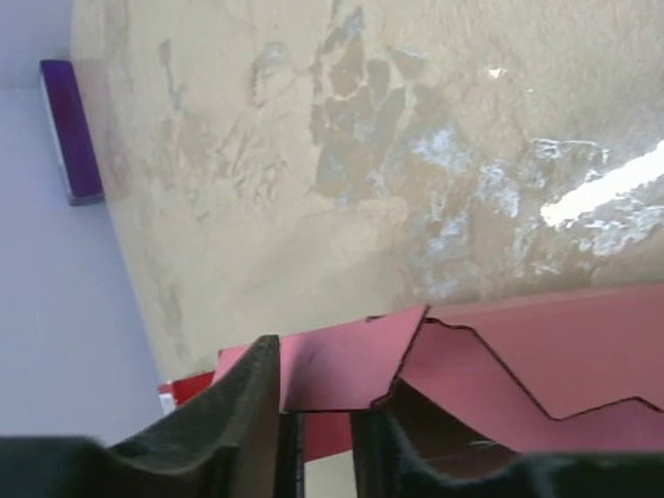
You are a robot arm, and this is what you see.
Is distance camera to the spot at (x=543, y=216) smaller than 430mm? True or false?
True

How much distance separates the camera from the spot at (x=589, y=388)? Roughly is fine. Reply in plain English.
Its depth is about 105mm.

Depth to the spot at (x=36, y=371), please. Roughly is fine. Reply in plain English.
Estimated at 650mm.

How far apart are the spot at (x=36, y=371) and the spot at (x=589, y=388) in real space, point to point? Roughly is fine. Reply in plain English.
694mm

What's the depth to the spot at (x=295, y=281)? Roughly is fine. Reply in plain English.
Looks like 329mm.

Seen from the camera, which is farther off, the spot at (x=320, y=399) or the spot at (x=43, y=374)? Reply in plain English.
Probably the spot at (x=43, y=374).

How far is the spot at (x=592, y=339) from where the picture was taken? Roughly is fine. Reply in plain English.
I'd say 115mm.

